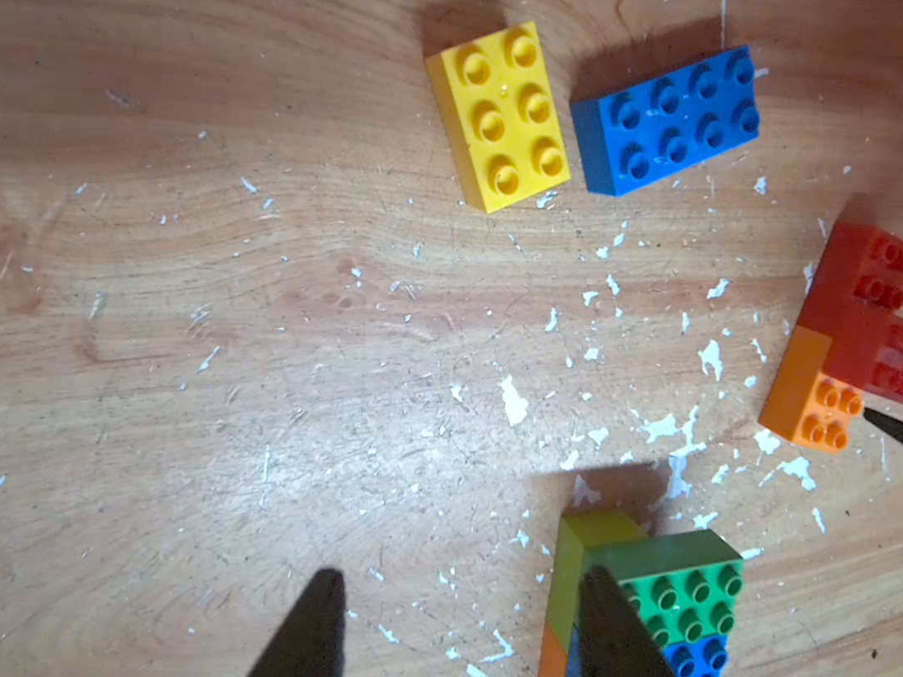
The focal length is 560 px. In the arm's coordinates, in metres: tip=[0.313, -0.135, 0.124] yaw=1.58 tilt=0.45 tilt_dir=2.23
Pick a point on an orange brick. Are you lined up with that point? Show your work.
Orange brick: pixel (809, 409)
Going straight down, the gripper lands at: (350, 376)
Offset right in the image ≈ 0.197 m
Offset up in the image ≈ -0.033 m
Image right, in the arm's axes = (cos(yaw), sin(yaw)) = (cos(1.58), sin(1.58)) = (-0.009, 1.000)
Image up, in the arm's axes = (-sin(yaw), cos(yaw)) = (-1.000, -0.009)
Move = offset right × image right + offset up × image up = 0.197 × (-0.009, 1.000) + (-0.033) × (-1.000, -0.009) = (0.031, 0.197) m
Target = tip + move = (0.313, -0.135) + (0.031, 0.197) = (0.344, 0.062) m
Distance to move = √(0.031² + 0.197²) = 0.199 m
Lined up (within 0.02 m)? 0.199 ≥ 0.02, so no
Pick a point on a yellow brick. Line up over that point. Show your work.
Yellow brick: pixel (488, 77)
Going straight down, the gripper lands at: (350, 376)
Offset right in the image ≈ 0.040 m
Offset up in the image ≈ 0.092 m
Image right, in the arm's axes = (cos(yaw), sin(yaw)) = (cos(1.58), sin(1.58)) = (-0.009, 1.000)
Image up, in the arm's axes = (-sin(yaw), cos(yaw)) = (-1.000, -0.009)
Move = offset right × image right + offset up × image up = 0.040 × (-0.009, 1.000) + 0.092 × (-1.000, -0.009) = (-0.092, 0.039) m
Target = tip + move = (0.313, -0.135) + (-0.092, 0.039) = (0.221, -0.096) m
Distance to move = √((-0.092)² + 0.039²) = 0.100 m
Lined up before the move (within 0.02 m)? 0.100 ≥ 0.02, so no
